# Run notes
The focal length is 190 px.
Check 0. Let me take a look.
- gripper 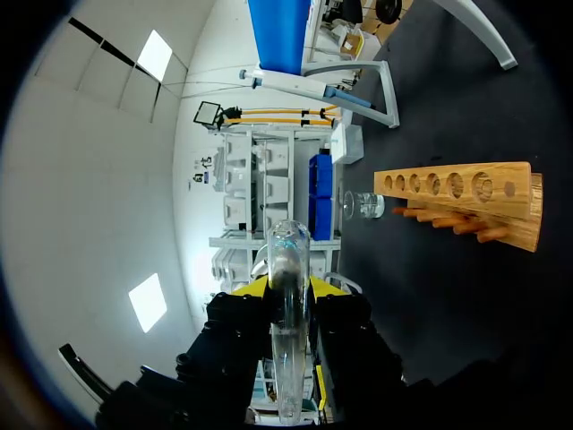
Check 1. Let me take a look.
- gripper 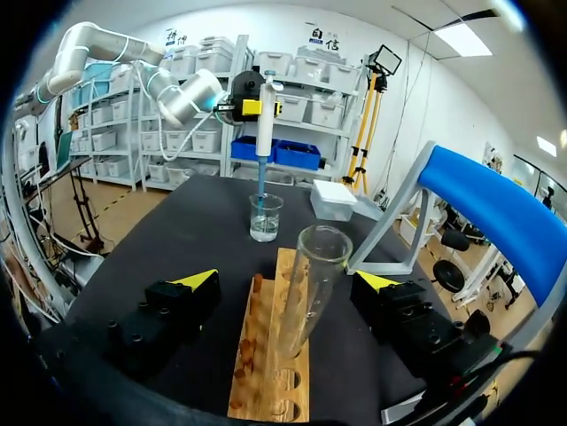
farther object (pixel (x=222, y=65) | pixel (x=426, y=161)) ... Pixel (x=222, y=65)
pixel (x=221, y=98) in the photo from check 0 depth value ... 2.2 meters
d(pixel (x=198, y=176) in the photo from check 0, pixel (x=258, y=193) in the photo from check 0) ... 0.9 meters
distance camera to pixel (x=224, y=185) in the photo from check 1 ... 0.6 meters
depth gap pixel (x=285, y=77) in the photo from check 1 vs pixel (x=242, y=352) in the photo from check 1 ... 1.2 meters
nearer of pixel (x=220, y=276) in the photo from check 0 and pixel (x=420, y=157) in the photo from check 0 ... Pixel (x=420, y=157) in the photo from check 0
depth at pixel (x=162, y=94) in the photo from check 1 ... 0.4 meters
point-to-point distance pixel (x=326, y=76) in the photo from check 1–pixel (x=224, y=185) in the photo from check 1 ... 1.5 meters
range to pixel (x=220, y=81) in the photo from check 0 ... 2.2 meters
